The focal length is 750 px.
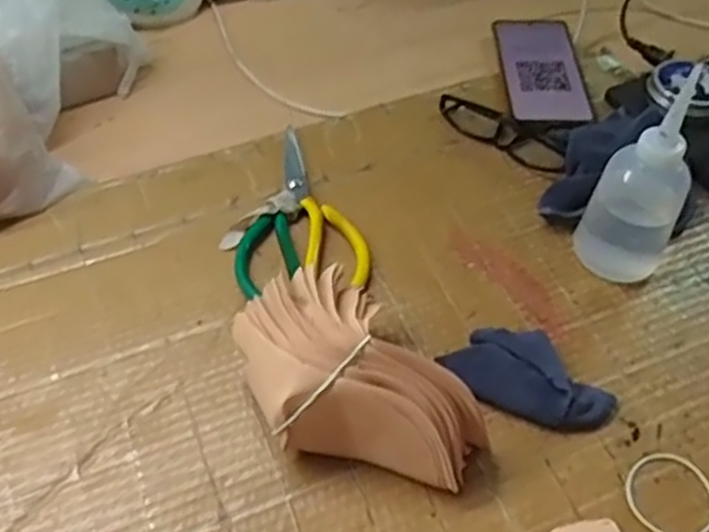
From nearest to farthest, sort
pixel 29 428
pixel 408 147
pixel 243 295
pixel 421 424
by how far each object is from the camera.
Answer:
pixel 421 424, pixel 29 428, pixel 243 295, pixel 408 147

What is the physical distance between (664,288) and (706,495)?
0.543 ft

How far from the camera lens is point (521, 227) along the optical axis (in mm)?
626

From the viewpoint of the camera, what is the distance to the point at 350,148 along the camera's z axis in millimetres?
675

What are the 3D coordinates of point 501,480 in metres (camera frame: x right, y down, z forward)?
(0.094, 0.137, 0.486)

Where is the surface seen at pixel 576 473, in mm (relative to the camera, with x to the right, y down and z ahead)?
(142, 132, 487)

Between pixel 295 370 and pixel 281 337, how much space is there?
0.093 feet

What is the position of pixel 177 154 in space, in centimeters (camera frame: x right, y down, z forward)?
(-16.3, -10.2, 68.8)

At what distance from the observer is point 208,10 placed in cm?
81.6

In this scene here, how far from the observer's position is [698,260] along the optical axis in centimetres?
60.0

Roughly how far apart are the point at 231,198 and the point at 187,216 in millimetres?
39

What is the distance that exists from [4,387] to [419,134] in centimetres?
40.5

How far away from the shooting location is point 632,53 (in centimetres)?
75.9

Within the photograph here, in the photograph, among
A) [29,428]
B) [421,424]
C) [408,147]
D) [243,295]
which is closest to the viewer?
[421,424]

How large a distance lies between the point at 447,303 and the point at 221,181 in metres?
0.220

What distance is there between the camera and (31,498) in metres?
0.462

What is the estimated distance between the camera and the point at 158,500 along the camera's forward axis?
18.24 inches

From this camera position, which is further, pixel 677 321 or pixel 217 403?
pixel 677 321

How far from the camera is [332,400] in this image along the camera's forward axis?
44.6cm

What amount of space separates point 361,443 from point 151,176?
0.311m

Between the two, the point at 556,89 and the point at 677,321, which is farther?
the point at 556,89

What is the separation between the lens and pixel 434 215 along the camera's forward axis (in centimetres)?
62.6

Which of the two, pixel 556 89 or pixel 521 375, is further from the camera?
pixel 556 89
